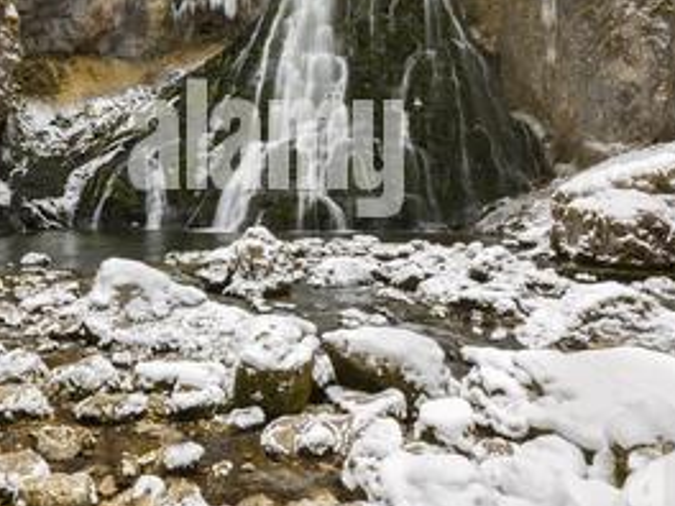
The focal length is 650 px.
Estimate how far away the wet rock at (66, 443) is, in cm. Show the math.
Endpoints: (32, 439), (95, 439)
Actual span: about 37.8 cm
Span in the image = 95 - 32 = 63 px
Depth = focal length * actual span / span in the image = 650 * 37.8 / 63 = 390.0 cm
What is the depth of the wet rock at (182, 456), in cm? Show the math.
Endpoints: (159, 461), (205, 451)
Actual span: about 27.0 cm
Span in the image = sqrt((205 - 159)^2 + (461 - 451)^2) = 47 px
Depth = focal length * actual span / span in the image = 650 * 27.0 / 47 = 373.4 cm
